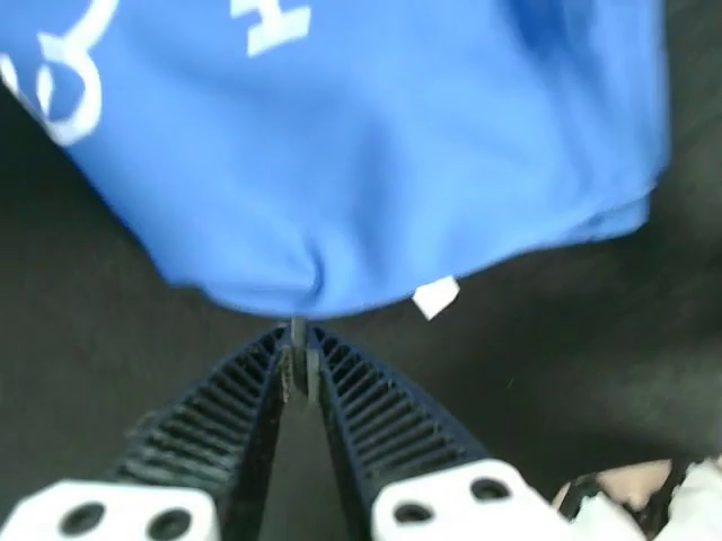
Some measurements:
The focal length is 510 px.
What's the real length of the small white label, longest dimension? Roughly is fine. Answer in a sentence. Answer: The real-world length of the small white label comes to approximately 17 mm.
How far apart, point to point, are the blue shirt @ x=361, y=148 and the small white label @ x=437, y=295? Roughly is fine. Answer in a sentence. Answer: The vector from the blue shirt to the small white label has a length of 61 mm.
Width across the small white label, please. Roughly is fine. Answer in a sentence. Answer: The small white label measures 11 mm across.
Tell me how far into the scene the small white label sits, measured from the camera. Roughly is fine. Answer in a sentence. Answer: Looking through the camera, the small white label is about 190 mm away.
